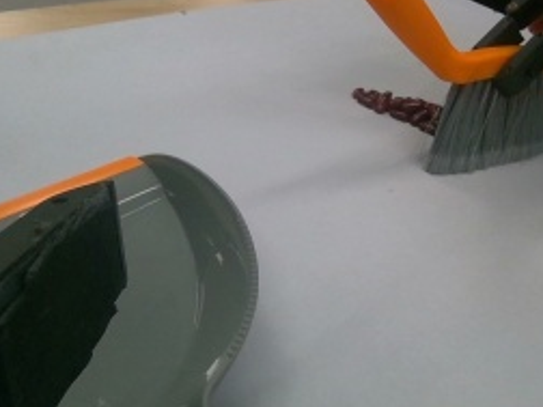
Question: Can you tell me whether the spot at [451, 199] or the dustpan @ [201, 287] is closer to the camera? Format: JSON
Answer: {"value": "dustpan @ [201, 287]"}

Question: Depth ordering question: the spot at [251, 281] in front of the spot at [210, 63] relative to the camera? Format: JSON
Answer: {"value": true}

Question: How far off is the spot at [160, 74] from whoever took this picture in inches? Format: JSON
Answer: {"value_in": 13.8}

Question: Distance of the spot at [356, 330] from the lens in inches? Format: JSON
Answer: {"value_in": 8.0}

Question: What depth would a depth sensor at the camera report for the spot at [119, 354] in inches? Format: JSON
Answer: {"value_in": 7.1}

Question: Taking depth into account, what's the distance between the spot at [356, 330] and the dustpan @ [201, 287] in inches? Format: JSON
Answer: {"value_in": 2.8}

Question: I'd like the distance from the camera to the spot at [401, 343]. I need it in inches. Format: JSON
Answer: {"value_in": 7.9}

